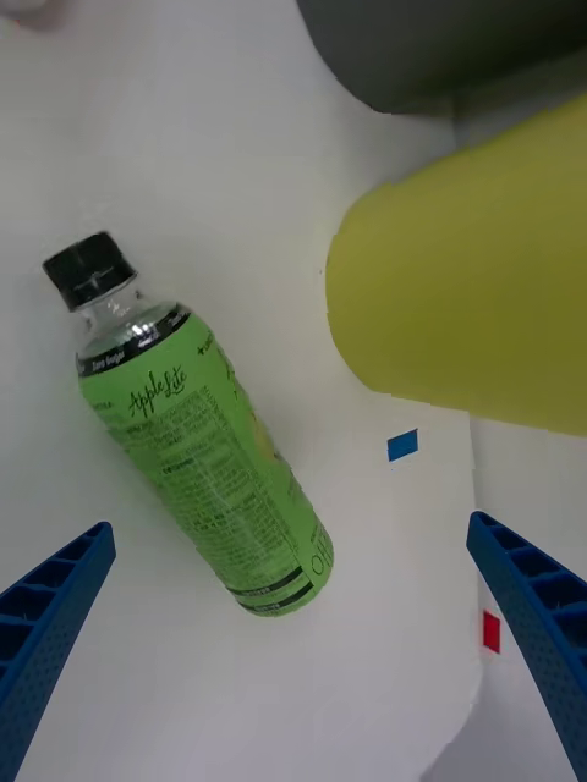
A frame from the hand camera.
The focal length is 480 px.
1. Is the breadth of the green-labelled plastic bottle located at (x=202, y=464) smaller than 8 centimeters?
Yes
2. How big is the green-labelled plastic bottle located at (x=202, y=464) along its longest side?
Around 20.2 centimeters, longest side.
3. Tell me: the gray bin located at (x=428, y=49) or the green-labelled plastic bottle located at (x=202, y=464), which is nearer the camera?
The green-labelled plastic bottle, I think.
